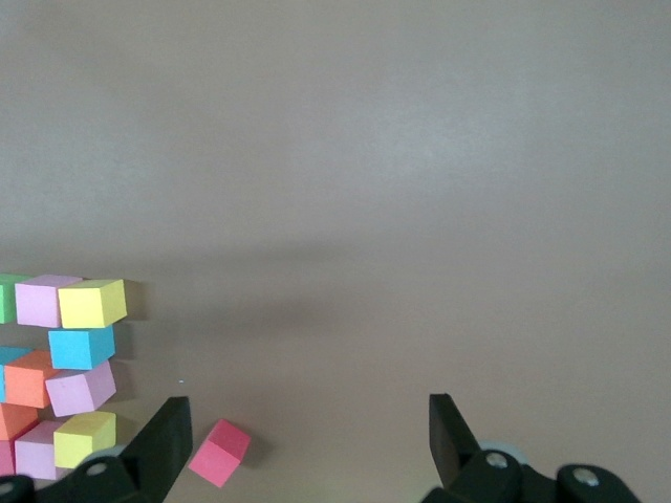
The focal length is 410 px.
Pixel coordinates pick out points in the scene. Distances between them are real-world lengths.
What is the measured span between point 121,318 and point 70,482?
584mm

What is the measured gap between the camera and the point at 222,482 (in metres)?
0.611

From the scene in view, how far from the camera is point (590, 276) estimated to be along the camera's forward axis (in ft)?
1.941

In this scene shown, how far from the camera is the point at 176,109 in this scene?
58.5 cm

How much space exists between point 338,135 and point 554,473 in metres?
0.629

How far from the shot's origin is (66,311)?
57.9cm

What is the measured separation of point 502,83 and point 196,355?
1.997 ft

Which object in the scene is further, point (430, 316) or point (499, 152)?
point (430, 316)

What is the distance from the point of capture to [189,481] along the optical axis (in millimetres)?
682

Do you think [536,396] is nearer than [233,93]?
No

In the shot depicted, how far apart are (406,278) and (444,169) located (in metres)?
0.167

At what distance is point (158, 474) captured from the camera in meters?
0.127

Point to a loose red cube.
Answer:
(218, 454)

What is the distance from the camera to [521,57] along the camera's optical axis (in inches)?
21.62

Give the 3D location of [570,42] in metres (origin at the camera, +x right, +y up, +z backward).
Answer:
(0.315, 0.285, -0.543)

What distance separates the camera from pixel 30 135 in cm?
60.2

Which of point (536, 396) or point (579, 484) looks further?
point (536, 396)

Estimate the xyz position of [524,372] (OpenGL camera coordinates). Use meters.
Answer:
(0.287, -0.184, -0.620)
